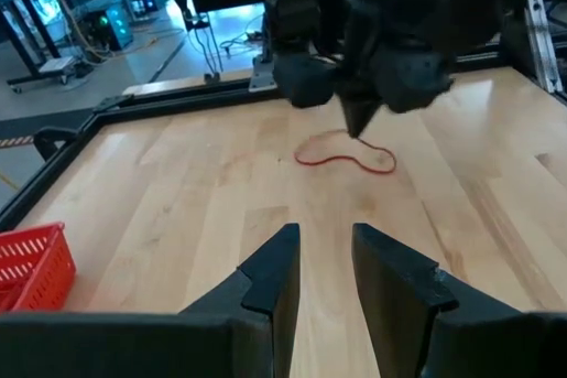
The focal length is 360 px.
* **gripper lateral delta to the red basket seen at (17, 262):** left 286 millimetres
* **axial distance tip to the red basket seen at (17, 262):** 204 millimetres
